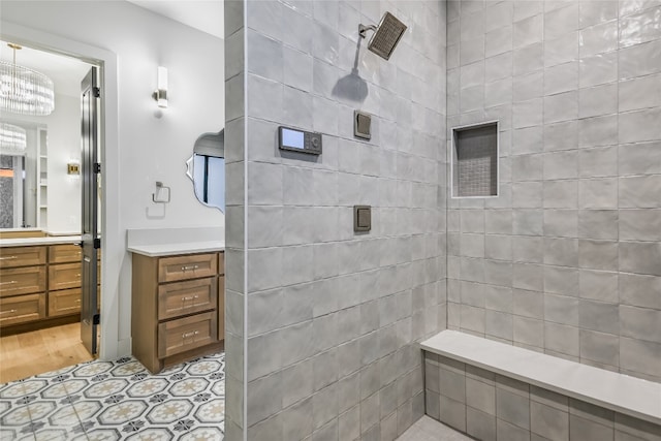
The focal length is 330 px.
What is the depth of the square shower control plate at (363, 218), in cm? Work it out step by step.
Edges: (362, 205), (362, 232)
Physical span ≈ 12.3 cm
Span in pixels = 232 − 205 = 27 px
Distance from the camera = focal length × physical span ÷ span in pixels = 330 × 12.3 ÷ 27 = 150.3 cm
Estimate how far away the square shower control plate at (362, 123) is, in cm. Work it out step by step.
Edges: (362, 111), (361, 138)
Physical span ≈ 12.6 cm
Span in pixels = √((362 − 361)² + (138 − 111)²) = 27 px
Distance from the camera = focal length × physical span ÷ span in pixels = 330 × 12.6 ÷ 27 = 154.0 cm
